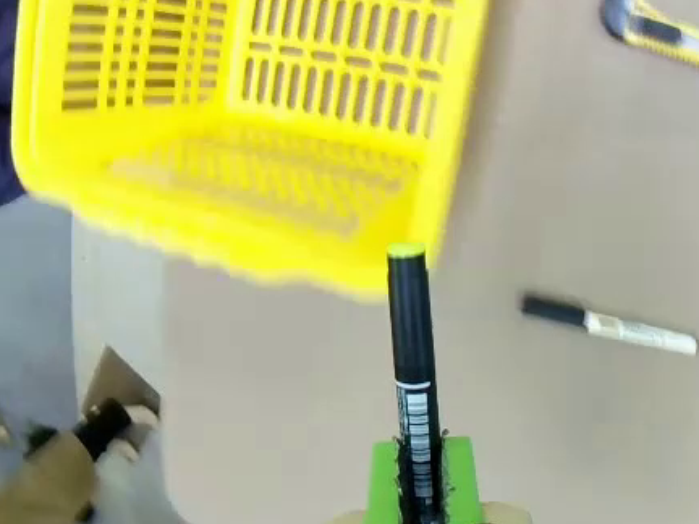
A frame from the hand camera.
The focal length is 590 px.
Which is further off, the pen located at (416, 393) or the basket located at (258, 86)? basket
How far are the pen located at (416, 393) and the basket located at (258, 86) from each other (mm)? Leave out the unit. 374
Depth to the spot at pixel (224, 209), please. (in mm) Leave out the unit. 295
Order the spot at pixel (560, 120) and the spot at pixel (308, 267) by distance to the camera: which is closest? spot at pixel (308, 267)
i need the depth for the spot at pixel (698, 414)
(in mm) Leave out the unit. 393
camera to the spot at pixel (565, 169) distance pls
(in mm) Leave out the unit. 388
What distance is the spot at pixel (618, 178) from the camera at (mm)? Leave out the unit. 376
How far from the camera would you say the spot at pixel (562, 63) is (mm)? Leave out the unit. 370
